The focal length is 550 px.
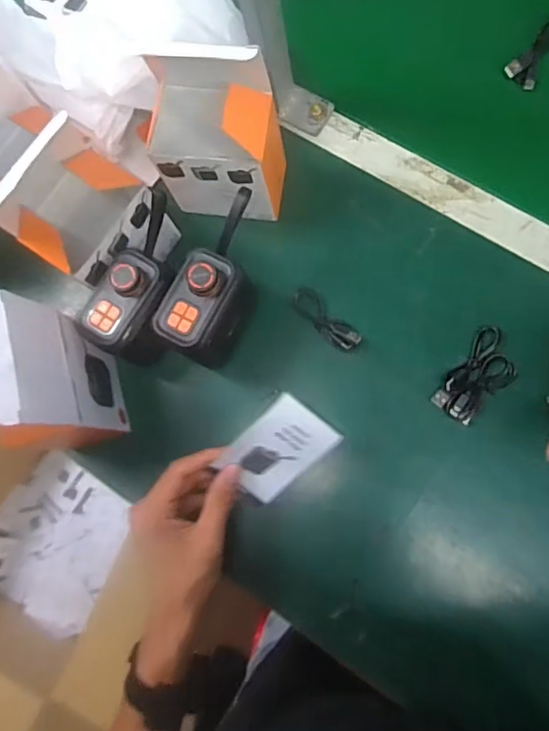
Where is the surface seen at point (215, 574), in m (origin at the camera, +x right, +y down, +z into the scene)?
(-0.046, 0.163, 0.427)

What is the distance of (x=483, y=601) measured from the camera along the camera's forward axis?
46.2cm

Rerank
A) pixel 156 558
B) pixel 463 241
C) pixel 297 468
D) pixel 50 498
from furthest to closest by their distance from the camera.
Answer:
pixel 50 498 → pixel 463 241 → pixel 297 468 → pixel 156 558

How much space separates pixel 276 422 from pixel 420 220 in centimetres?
24.7

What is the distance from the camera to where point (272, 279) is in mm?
522

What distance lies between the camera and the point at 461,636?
460mm

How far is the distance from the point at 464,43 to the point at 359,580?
74.7 cm

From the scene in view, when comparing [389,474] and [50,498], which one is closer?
[389,474]

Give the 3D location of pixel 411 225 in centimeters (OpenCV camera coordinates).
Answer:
(13.2, -13.4, 52.4)

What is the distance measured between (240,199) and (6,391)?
0.23 meters

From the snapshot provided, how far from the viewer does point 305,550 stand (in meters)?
0.49

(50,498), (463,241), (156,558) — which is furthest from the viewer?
(50,498)

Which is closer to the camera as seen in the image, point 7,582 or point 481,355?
point 481,355

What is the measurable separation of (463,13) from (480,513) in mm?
687

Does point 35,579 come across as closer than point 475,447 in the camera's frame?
No

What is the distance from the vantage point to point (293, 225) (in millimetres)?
536

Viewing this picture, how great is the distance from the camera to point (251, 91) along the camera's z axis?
42.8 centimetres

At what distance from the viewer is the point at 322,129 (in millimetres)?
551

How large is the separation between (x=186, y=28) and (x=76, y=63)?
0.10 m

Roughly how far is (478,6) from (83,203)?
0.63 m

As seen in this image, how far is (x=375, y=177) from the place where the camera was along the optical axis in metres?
0.54

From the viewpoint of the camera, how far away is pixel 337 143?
0.55 m

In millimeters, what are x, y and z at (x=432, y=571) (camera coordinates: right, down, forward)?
(138, 180, 476)
